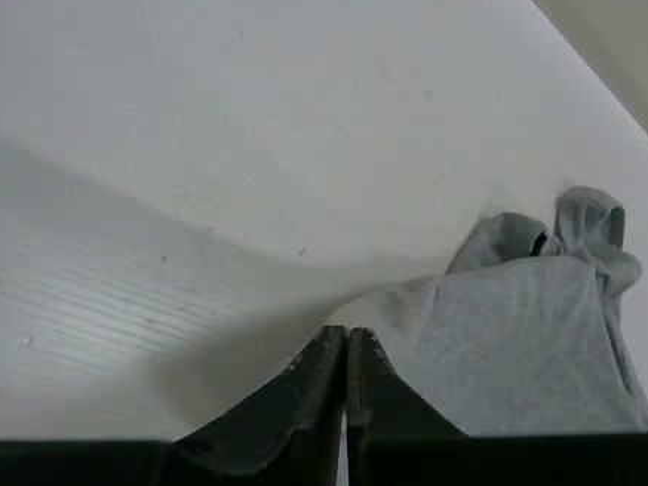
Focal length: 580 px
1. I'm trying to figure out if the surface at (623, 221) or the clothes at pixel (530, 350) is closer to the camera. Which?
The clothes at pixel (530, 350).
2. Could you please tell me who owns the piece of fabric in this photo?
I can't tell who owns the fabric from the photo.
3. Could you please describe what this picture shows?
A rumpled piece of grey fabric lies on a white surface with small specks on it, with dark gripper jaws at the bottom edge of the view.
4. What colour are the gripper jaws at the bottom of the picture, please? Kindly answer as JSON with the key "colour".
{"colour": "black"}
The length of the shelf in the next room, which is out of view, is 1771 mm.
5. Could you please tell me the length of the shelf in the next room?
It is 1771 mm.
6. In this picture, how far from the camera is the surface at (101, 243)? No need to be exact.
Roughly 25 centimetres.
